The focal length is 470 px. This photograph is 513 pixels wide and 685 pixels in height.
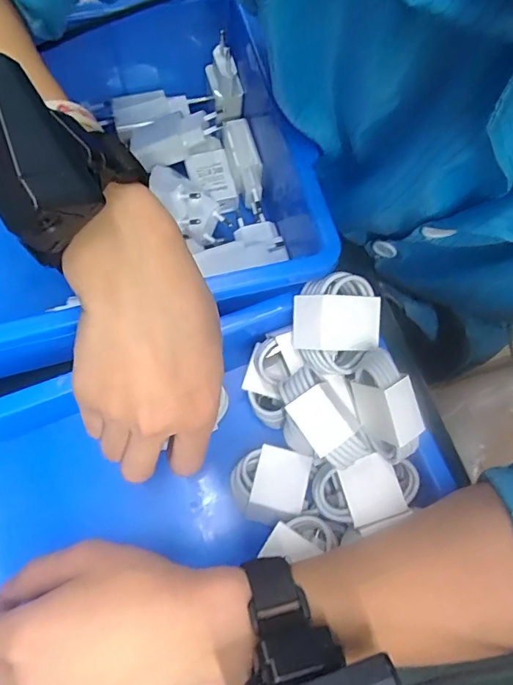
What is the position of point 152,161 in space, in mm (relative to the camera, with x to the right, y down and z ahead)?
(-86, -149, 384)

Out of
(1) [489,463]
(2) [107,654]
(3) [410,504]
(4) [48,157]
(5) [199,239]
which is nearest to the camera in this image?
(4) [48,157]

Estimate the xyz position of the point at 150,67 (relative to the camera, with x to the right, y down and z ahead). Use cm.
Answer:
(-8.8, -22.8, 38.8)

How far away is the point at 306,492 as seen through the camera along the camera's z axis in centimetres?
31.2

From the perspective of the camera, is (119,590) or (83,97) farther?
(83,97)

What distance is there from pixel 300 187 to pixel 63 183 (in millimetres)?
247

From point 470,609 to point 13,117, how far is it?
0.941ft

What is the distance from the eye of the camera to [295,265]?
11.51 inches

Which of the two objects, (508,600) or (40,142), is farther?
(508,600)

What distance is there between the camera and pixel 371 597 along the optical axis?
0.734 ft

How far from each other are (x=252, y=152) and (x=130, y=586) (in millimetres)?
334

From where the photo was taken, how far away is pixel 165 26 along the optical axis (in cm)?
35.9

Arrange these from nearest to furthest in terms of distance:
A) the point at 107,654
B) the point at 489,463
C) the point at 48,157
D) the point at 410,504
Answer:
1. the point at 48,157
2. the point at 107,654
3. the point at 410,504
4. the point at 489,463

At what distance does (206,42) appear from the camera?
14.96 inches

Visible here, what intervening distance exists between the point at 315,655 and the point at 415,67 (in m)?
0.263

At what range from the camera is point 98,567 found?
0.789 ft

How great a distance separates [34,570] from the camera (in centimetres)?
25.6

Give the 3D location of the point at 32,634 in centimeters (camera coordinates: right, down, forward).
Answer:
(-10.2, 13.3, 21.2)

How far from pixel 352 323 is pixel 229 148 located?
19.9 cm

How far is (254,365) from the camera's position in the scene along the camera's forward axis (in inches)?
13.00

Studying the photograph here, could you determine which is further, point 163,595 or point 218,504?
point 218,504

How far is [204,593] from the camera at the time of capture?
0.224 meters

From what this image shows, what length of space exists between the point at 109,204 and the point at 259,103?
0.245 m
